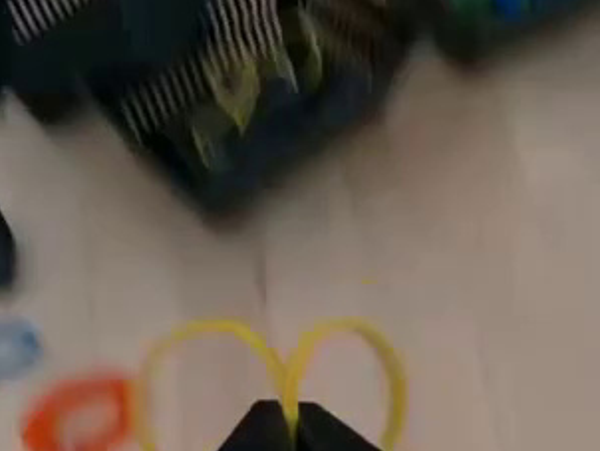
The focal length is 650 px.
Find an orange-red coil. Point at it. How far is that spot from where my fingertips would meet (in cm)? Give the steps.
Where the fingertips would meet: at (294, 430), depth ~ 10.9 cm
Orange-red coil: at (76, 414), depth ~ 31.3 cm
Ahead = object depth - fingertip depth = 31.3 - 10.9 = 20.4 cm
Right of the fingertips ~ -8.6 cm
Down from the fingertips ~ 2.7 cm
Straight-line distance = sqrt(ahead**2 + right**2 + down**2) = sqrt(20.4**2 + (-8.6)**2 + 2.7**2) = 22.3 cm
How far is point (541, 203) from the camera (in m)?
0.34
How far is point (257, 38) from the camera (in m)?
0.38
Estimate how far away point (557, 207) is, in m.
0.33
